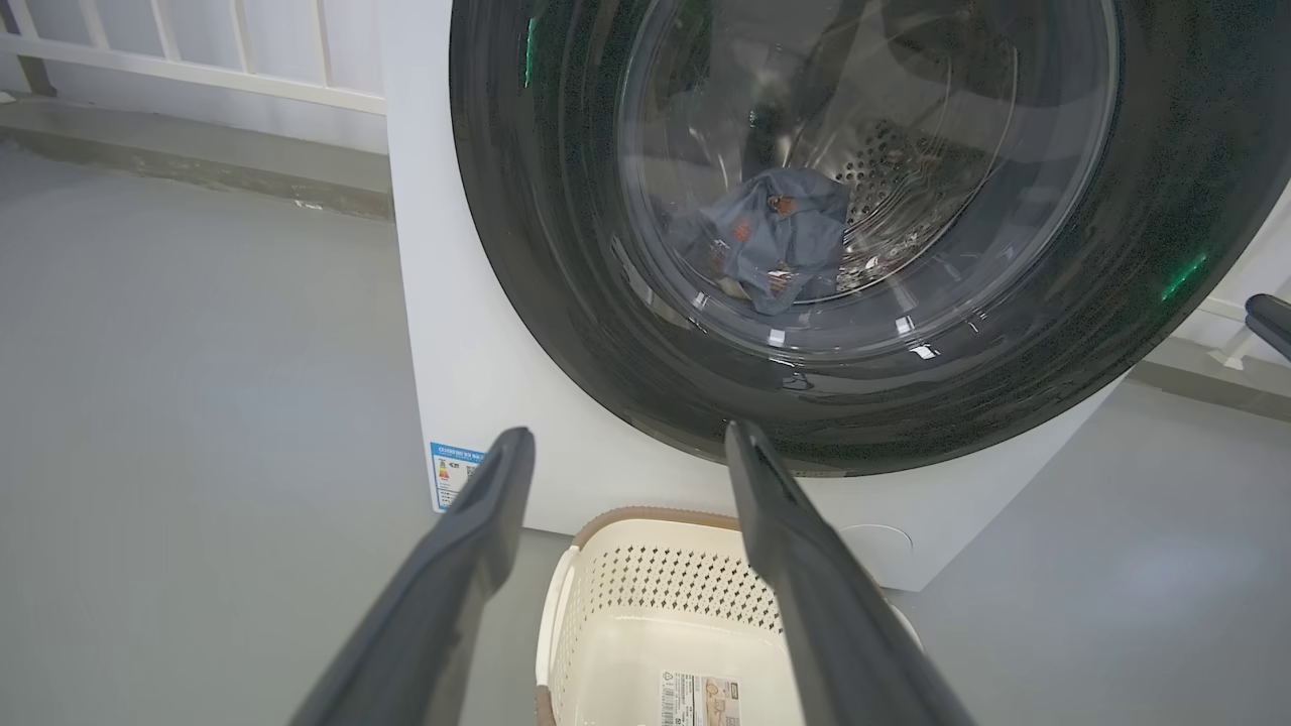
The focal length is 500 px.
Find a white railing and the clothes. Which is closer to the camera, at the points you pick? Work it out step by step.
White railing: at (209, 75), depth ≈ 94.1 cm
Clothes: at (777, 237), depth ≈ 43.4 cm
Compare the depths: 43.4 < 94.1
Answer: clothes
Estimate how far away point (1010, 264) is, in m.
0.334
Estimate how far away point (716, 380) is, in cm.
37.0
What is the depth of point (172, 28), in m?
0.893
